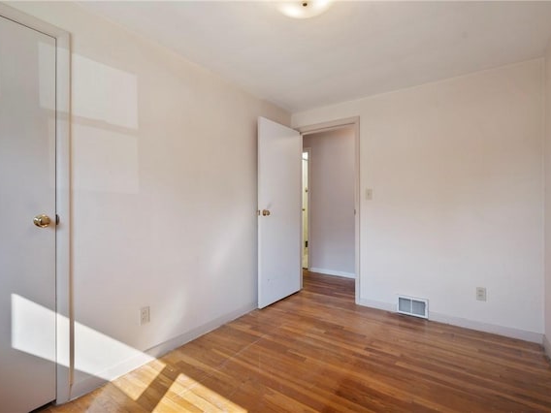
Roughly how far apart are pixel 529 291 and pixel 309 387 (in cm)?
195

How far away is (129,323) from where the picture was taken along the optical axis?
186cm

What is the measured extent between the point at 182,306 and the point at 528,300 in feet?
9.07

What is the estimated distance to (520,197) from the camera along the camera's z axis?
7.16 feet

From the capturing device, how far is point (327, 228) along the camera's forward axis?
4444 mm

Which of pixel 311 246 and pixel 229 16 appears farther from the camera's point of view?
pixel 311 246

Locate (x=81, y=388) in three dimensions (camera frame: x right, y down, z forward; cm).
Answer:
(-112, 105, 163)

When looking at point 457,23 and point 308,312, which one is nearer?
point 457,23

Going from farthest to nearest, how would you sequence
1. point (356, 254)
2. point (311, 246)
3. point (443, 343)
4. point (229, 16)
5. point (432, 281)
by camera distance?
1. point (311, 246)
2. point (356, 254)
3. point (432, 281)
4. point (443, 343)
5. point (229, 16)

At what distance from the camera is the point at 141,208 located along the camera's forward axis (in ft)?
6.33

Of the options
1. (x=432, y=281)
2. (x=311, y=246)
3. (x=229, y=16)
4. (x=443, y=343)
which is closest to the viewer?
(x=229, y=16)

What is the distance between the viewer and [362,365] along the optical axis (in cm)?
184

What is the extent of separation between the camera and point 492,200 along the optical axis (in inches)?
90.5

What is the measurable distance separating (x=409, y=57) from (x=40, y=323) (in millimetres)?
2973

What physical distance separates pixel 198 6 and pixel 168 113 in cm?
76

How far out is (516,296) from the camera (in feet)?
7.24

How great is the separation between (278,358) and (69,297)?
1.37 m

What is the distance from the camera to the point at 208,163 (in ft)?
7.93

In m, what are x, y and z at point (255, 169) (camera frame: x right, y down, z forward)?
(-0.21, -0.40, 2.96)

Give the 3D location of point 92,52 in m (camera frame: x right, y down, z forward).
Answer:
(-1.09, -0.92, 1.67)

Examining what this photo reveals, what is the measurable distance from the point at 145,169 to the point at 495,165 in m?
2.78

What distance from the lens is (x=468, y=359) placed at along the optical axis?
1912 millimetres
